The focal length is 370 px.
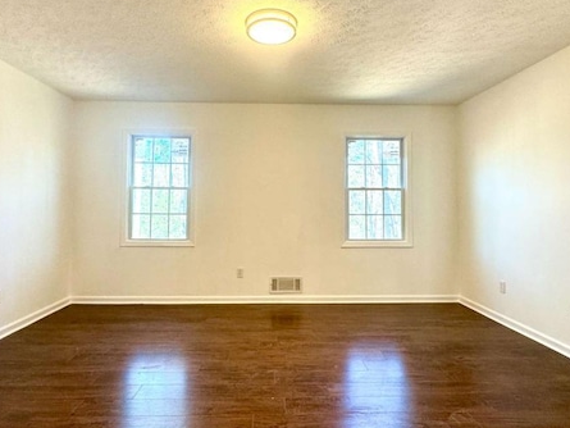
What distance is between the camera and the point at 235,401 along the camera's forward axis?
89.4 inches

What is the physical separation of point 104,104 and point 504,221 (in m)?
4.77

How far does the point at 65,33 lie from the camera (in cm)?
269

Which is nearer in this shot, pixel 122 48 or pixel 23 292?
pixel 122 48

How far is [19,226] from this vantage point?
3.59m

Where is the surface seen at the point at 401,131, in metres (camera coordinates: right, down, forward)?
(1.49, -1.07, 4.76)

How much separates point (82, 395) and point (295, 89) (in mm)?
3324

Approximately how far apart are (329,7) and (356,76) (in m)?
1.39

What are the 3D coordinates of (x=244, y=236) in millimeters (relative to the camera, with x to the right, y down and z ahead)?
(-516, 268, 4647)

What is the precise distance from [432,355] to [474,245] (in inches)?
77.1

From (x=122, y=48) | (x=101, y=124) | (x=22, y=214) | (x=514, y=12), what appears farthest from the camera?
(x=101, y=124)

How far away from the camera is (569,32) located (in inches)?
107

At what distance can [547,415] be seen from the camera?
7.14ft

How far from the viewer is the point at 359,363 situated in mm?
2865

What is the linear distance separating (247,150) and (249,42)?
187 centimetres

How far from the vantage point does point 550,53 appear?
3117mm

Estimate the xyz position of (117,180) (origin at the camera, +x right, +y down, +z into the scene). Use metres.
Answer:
(-2.08, -0.43, 4.55)

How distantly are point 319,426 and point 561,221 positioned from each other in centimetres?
259

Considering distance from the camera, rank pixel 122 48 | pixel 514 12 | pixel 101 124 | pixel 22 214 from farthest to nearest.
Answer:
pixel 101 124, pixel 22 214, pixel 122 48, pixel 514 12

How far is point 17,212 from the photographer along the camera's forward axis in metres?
3.55

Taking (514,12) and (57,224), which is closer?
(514,12)

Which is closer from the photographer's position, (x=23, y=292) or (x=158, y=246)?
(x=23, y=292)

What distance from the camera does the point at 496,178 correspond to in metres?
4.01
